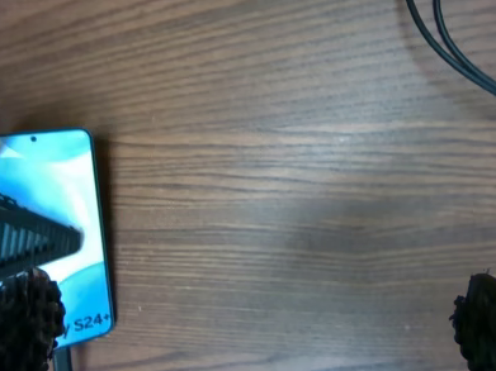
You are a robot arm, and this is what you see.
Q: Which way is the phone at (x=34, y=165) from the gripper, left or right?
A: left
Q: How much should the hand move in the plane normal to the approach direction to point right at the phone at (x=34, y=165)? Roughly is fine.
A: 0.16 m to the left, 0.06 m down
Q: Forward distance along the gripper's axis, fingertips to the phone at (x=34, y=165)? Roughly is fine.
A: approximately 0.18 m
